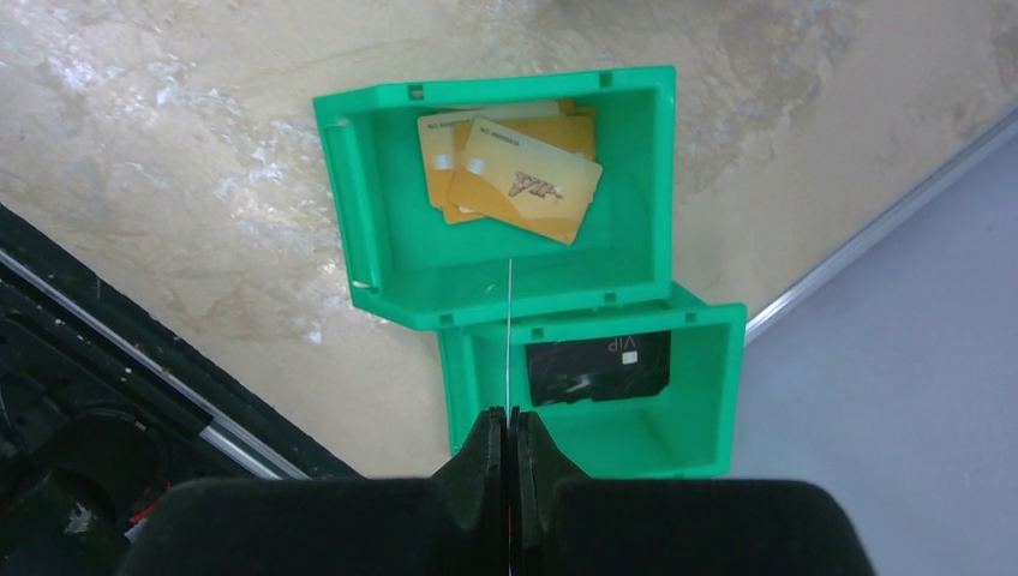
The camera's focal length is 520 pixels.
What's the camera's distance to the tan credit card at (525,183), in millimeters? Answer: approx. 328mm
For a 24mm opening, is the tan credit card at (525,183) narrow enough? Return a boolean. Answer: false
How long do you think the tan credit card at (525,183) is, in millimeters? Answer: approx. 84mm
